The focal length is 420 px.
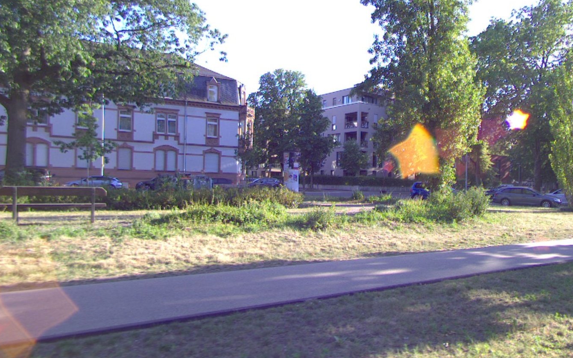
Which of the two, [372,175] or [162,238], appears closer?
[162,238]

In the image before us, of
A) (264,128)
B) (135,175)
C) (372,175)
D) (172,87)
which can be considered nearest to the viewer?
(172,87)

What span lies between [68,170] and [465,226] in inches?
1592

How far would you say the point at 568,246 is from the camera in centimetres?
896

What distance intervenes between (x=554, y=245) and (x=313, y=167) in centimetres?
4943

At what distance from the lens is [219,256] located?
7099 mm

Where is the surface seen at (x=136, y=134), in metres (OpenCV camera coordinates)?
(-15.35, -4.39, 44.93)

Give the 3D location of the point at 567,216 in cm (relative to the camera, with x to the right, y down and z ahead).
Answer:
(1083, 137, 1534)

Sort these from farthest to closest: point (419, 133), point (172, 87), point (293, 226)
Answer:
point (172, 87), point (419, 133), point (293, 226)

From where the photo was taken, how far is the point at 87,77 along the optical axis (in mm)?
29528

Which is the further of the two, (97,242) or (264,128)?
(264,128)

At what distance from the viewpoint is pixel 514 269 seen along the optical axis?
262 inches

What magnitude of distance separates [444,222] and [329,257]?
6.05 meters

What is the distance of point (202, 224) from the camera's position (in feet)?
30.6

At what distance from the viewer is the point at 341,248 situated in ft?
27.4

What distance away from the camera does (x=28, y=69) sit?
971 inches

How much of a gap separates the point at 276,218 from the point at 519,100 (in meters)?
33.0

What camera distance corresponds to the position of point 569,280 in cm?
610

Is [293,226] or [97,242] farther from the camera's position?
[293,226]

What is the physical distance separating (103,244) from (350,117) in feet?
206

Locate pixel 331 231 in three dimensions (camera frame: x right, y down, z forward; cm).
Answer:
(105, 118, 972)

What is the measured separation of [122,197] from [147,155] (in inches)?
1244

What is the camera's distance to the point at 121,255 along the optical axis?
7.00 m
